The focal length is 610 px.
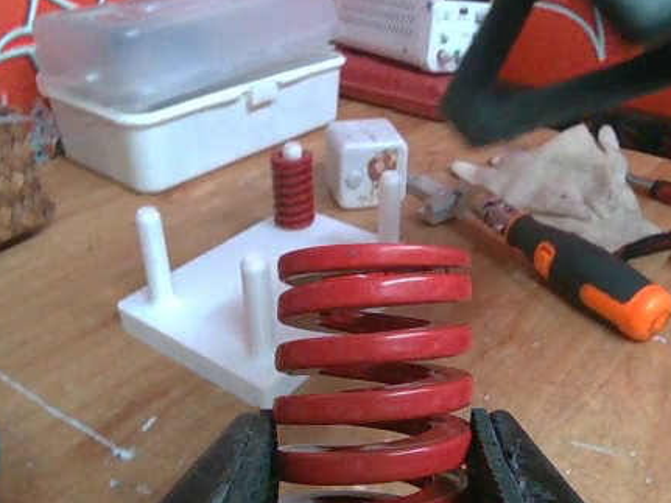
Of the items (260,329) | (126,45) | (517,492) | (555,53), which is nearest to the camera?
(517,492)

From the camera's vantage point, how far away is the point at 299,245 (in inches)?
16.45

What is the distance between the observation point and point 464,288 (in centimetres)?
8.6

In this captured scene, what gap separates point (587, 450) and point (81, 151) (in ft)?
1.546

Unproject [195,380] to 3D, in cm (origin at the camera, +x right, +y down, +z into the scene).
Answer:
(-7.4, 6.8, 32.9)

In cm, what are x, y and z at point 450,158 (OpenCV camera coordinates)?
(11.2, -9.1, 58.5)

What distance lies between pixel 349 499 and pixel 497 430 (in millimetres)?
22

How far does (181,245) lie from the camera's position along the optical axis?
449mm

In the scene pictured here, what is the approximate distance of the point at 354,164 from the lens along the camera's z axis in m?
0.469

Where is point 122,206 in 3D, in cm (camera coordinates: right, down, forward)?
(-17.2, -3.7, 50.1)

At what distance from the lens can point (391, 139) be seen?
0.472 metres

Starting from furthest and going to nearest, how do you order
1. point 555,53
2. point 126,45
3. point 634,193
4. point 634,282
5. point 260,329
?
point 555,53
point 634,193
point 126,45
point 634,282
point 260,329

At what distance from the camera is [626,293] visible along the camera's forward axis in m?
0.341

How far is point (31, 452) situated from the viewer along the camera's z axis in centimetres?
29.1

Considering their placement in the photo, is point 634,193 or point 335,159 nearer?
point 335,159

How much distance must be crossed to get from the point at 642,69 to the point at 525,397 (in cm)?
20.8

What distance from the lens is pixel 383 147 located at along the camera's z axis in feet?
1.534

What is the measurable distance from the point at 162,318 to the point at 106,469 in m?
0.092

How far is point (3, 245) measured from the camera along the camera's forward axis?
1.474ft

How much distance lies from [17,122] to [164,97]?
0.109 metres

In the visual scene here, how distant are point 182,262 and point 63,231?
0.108 m

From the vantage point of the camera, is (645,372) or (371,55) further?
(371,55)

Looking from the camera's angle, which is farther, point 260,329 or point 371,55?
point 371,55
